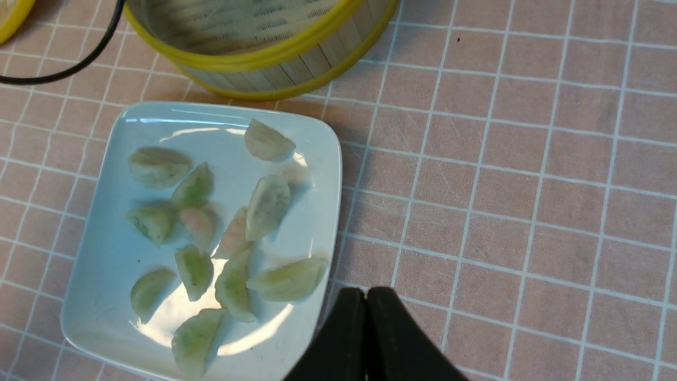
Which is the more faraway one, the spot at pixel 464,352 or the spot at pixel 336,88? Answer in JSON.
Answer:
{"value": "spot at pixel 336,88"}
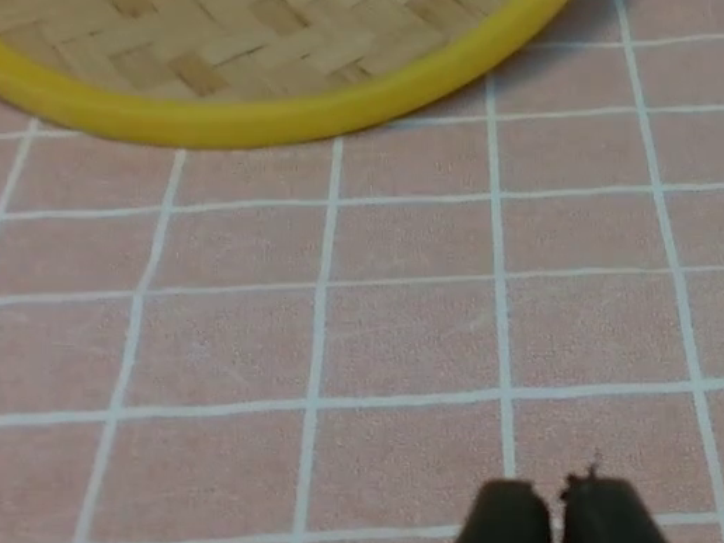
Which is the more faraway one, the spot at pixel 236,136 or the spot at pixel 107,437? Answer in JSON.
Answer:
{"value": "spot at pixel 236,136"}
